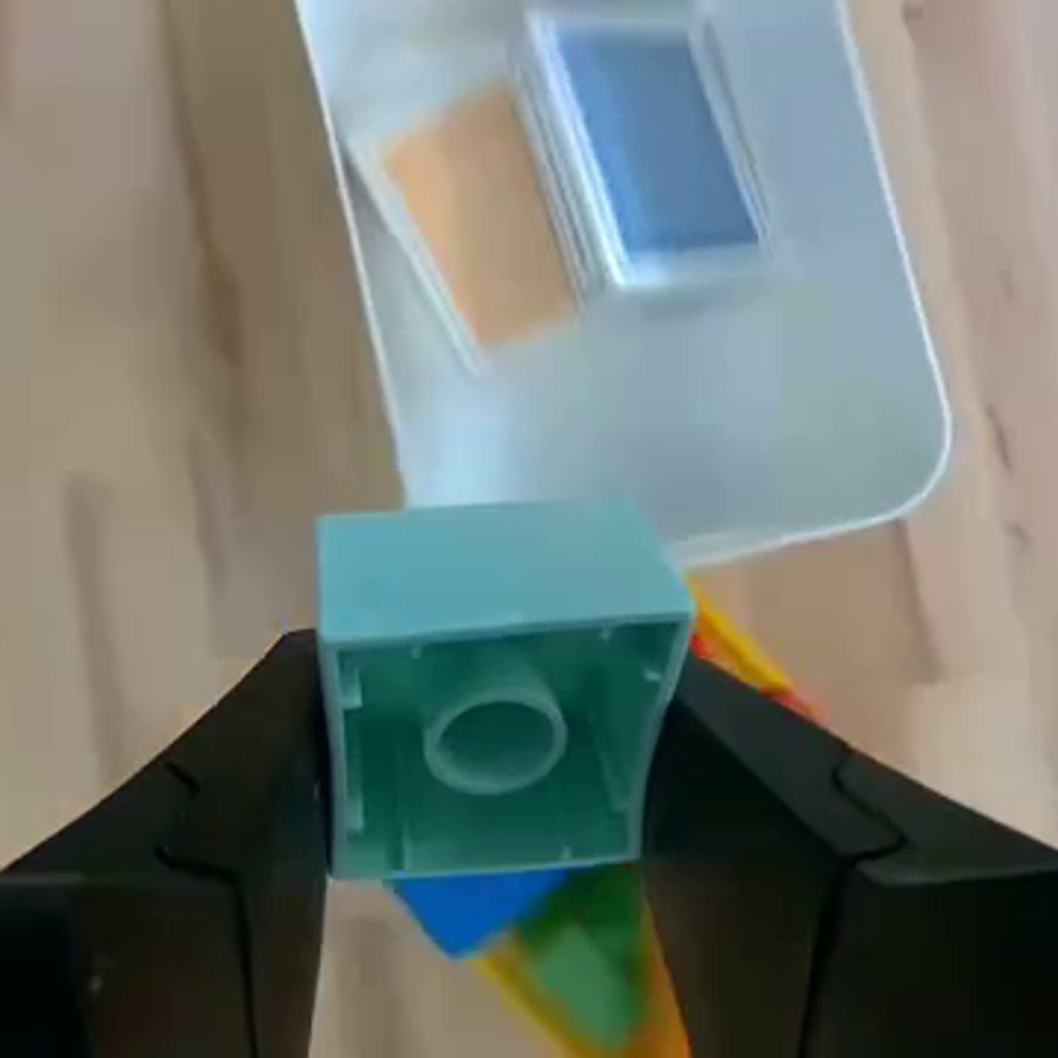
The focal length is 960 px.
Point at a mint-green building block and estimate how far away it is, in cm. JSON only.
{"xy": [506, 612], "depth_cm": 8.0}
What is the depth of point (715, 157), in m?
0.291
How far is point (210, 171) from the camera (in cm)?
32.4
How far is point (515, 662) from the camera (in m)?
0.086
